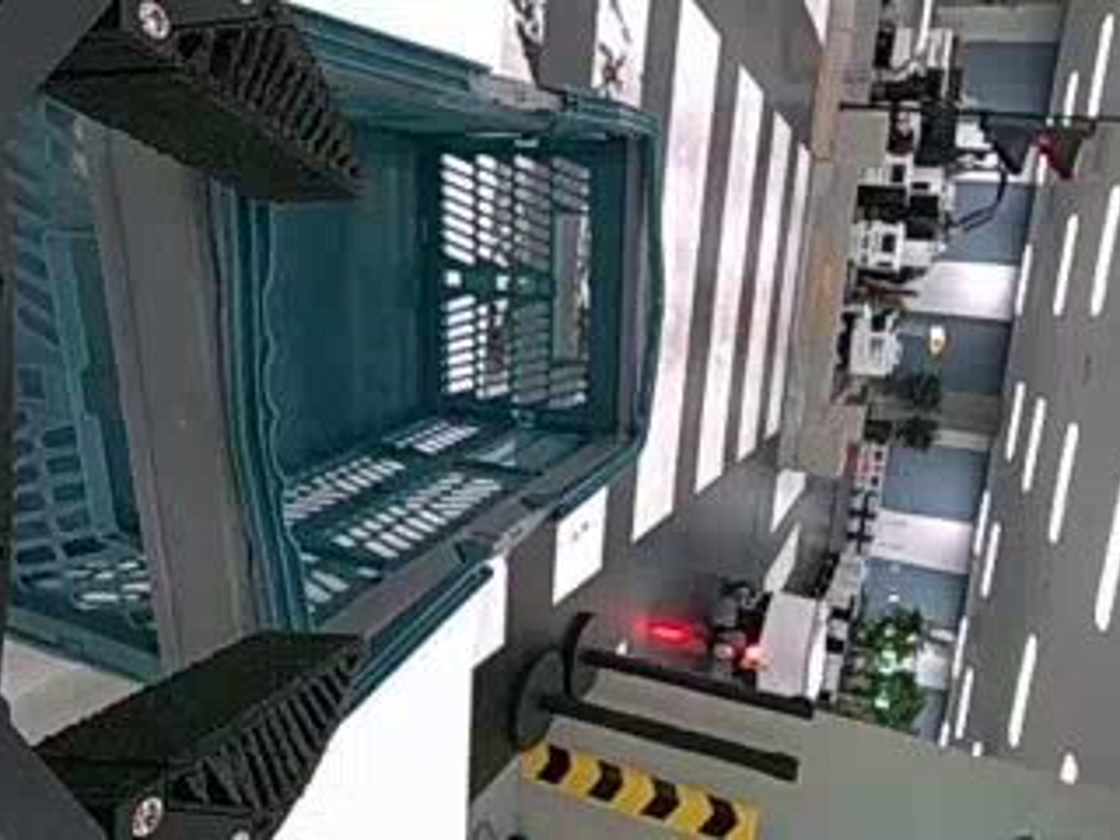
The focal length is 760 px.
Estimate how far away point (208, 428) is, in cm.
19.0
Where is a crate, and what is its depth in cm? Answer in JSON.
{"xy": [442, 306], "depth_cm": 49.1}
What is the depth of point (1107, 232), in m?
7.455
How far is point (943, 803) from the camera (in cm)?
250.2
